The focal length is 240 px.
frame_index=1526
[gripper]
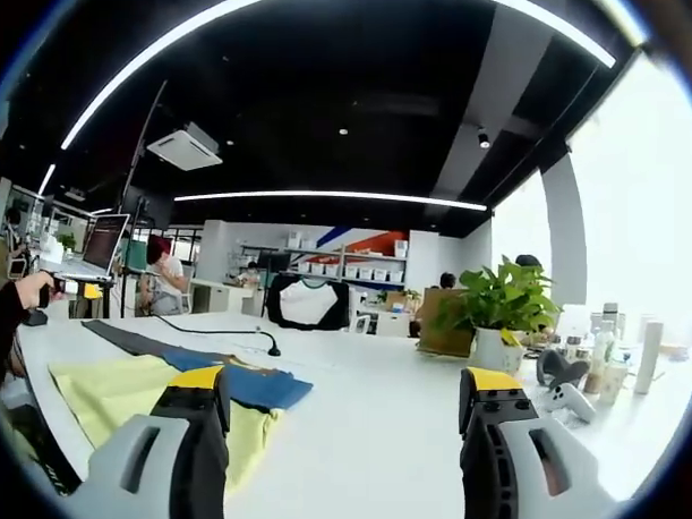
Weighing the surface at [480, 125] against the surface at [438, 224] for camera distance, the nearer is the surface at [480, 125].
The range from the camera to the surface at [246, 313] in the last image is 3.81 m.
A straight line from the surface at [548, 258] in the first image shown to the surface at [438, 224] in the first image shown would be 3.40 m long.
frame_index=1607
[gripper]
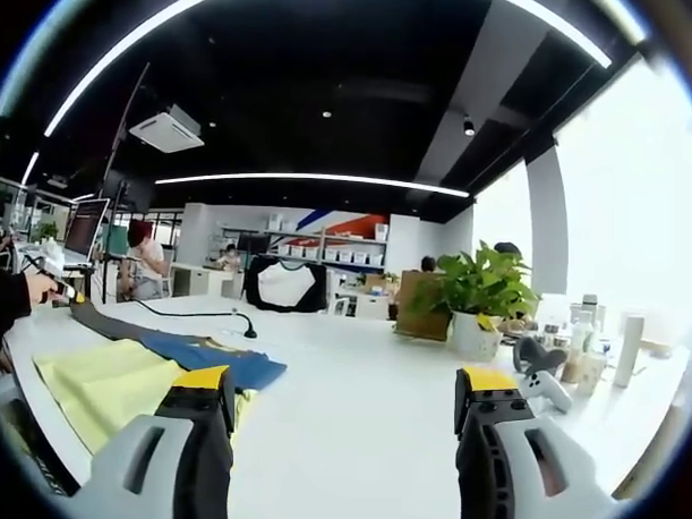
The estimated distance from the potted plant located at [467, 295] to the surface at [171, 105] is 3.44 m.
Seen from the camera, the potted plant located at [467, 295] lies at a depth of 0.63 m.
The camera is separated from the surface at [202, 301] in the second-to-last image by 3.45 m.
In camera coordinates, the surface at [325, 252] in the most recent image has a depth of 5.39 m.
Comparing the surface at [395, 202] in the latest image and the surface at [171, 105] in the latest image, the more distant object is the surface at [395, 202] in the latest image.
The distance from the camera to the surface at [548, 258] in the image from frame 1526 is 2.07 m.
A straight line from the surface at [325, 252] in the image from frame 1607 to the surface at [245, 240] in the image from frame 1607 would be 1.95 m long.
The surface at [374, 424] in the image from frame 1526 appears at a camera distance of 0.31 m.
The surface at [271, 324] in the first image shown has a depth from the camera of 1.10 m.
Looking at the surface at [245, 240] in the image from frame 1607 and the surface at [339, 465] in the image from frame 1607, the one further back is the surface at [245, 240] in the image from frame 1607.
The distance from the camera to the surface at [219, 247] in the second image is 5.66 m.
